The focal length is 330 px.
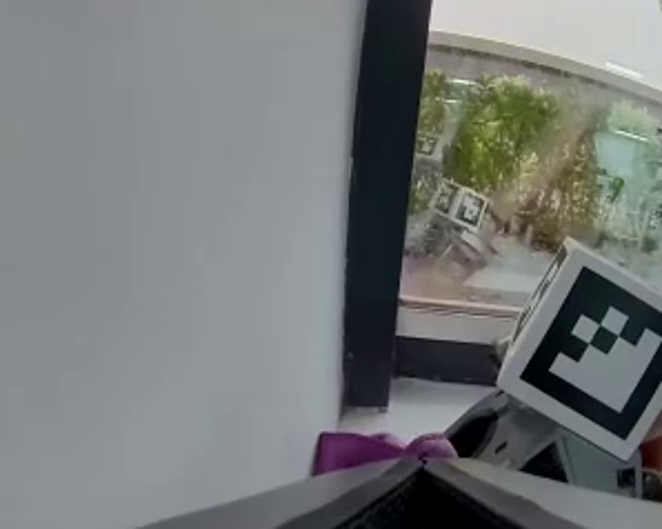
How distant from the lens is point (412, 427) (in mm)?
265

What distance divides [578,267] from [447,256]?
27.9 cm

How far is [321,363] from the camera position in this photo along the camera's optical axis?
8.42 inches

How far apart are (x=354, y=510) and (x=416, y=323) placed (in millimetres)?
286

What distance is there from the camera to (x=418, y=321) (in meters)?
0.344

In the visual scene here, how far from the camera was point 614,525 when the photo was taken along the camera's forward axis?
0.139ft

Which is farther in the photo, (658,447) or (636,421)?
(658,447)

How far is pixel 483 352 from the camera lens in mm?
302

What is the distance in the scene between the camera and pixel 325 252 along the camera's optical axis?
20.2cm

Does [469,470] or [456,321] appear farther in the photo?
[456,321]

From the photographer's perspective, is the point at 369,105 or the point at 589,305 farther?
the point at 369,105

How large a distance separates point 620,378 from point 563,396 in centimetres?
2.5

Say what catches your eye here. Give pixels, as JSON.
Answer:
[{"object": "glass", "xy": [618, 152]}, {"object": "white wall", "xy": [41, 134]}, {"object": "cloth", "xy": [356, 450]}]

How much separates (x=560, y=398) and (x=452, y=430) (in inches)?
4.56

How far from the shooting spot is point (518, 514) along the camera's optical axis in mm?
55

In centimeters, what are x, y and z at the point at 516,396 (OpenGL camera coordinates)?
(6.8, -5.0, -10.6)

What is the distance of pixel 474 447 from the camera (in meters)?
0.182

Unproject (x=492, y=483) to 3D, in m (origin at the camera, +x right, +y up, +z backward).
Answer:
(0.041, -0.060, -0.072)
